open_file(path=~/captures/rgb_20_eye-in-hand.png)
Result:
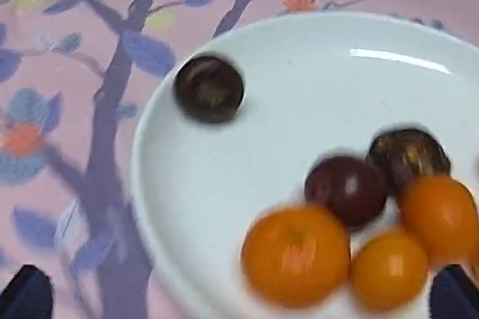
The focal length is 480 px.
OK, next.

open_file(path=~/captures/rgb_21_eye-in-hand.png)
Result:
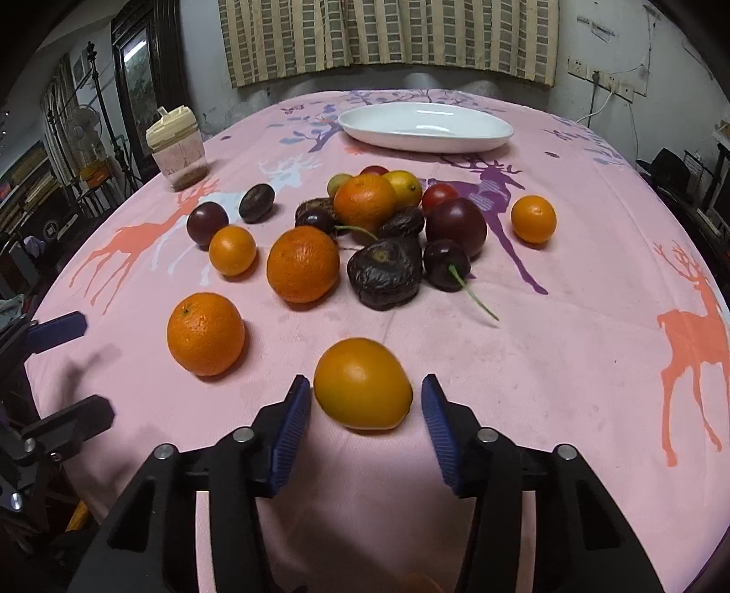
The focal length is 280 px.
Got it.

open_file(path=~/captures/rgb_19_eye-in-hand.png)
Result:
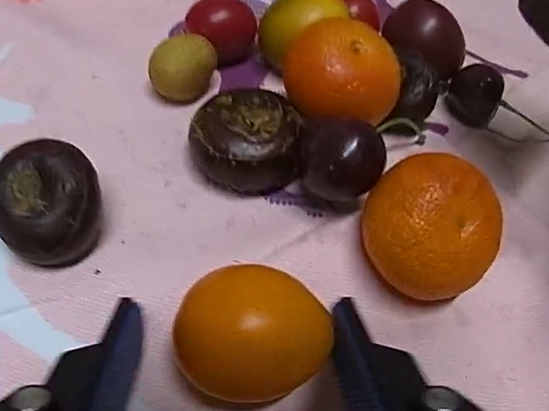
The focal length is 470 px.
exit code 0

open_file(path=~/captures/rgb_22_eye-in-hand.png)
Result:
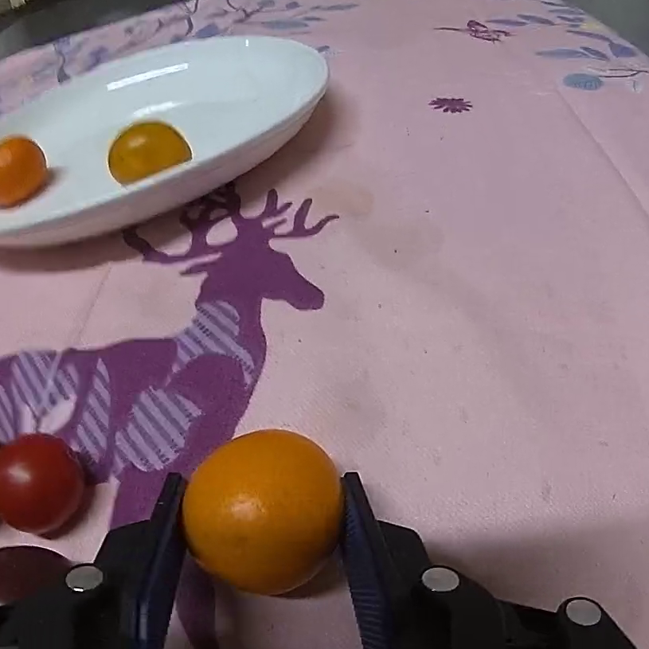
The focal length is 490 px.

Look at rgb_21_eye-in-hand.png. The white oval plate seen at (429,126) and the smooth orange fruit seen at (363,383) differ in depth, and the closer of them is the smooth orange fruit.
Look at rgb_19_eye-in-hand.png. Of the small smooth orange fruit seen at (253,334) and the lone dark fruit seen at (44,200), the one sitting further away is the lone dark fruit.
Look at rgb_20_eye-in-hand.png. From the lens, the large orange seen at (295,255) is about 7.1 in away.
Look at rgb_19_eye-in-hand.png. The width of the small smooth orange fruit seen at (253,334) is 1.4 in.
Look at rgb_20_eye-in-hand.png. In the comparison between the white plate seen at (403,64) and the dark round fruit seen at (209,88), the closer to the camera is the dark round fruit.
